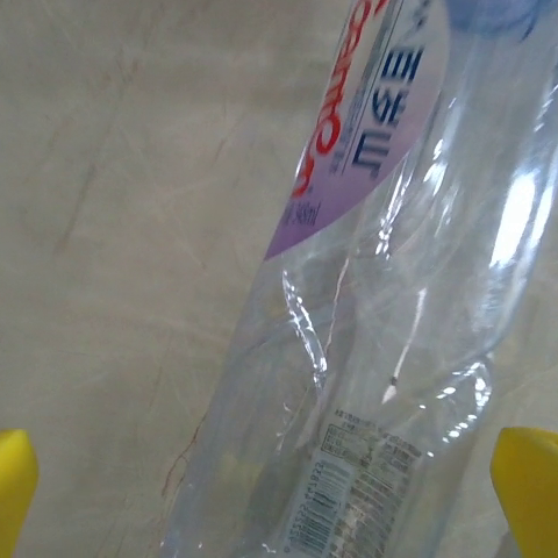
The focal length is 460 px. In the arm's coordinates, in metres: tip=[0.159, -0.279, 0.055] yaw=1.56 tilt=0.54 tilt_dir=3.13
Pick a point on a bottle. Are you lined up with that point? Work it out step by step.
Bottle: at (352, 398)
Spot straight below the gripper: (263, 428)
Error right in the image ≈ 0.019 m
Error up in the image ≈ 0.010 m
Image right, in the arm's axes = (cos(yaw), sin(yaw)) = (cos(1.56), sin(1.56)) = (0.011, 1.000)
Image up, in the arm's axes = (-sin(yaw), cos(yaw)) = (-1.000, 0.011)
Move = error right * image right + error up * image up = 0.019 * (0.011, 1.000) + 0.010 * (-1.000, 0.011) = (-0.010, 0.019) m
Goal = tip + move = (0.159, -0.279) + (-0.010, 0.019) = (0.149, -0.260) m
Length of the move = sqrt((-0.010)^2 + 0.019^2) = 0.021 m
Lined up (within 0.02 m)? 0.021 >= 0.02, so no
